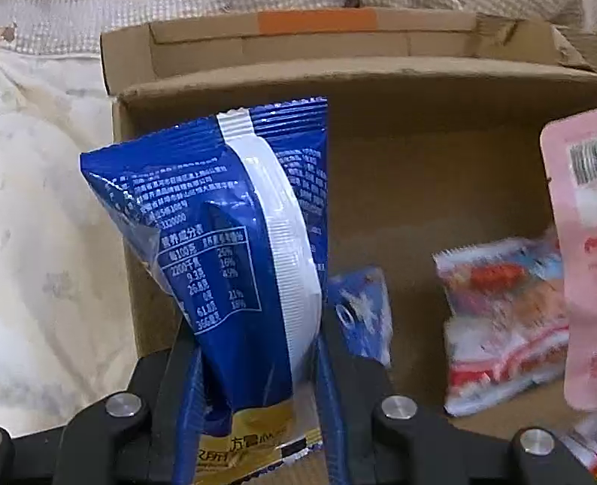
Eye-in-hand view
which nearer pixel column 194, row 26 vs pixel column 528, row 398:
Pixel column 528, row 398
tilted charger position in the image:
Not visible
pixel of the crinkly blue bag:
column 226, row 231
